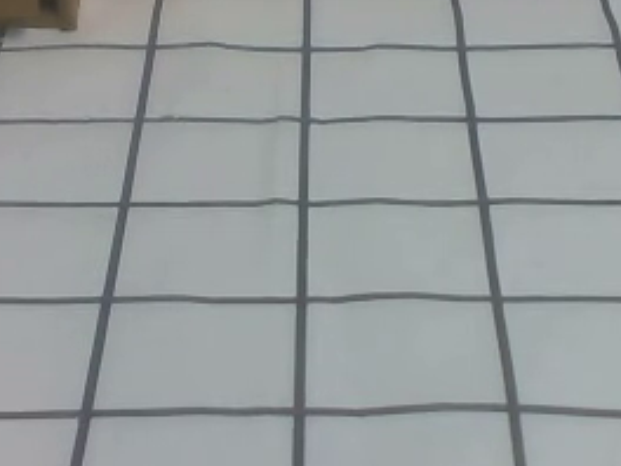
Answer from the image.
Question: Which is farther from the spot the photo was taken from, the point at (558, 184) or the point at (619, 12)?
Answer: the point at (619, 12)

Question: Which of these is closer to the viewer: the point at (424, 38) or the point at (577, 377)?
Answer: the point at (577, 377)

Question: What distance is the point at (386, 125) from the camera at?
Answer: 41.0cm

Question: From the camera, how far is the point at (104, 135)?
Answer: 40.8cm

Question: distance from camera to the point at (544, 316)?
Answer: 34.4cm

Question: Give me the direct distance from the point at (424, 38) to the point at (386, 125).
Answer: 5.0cm

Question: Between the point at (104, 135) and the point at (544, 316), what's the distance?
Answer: 14.1cm

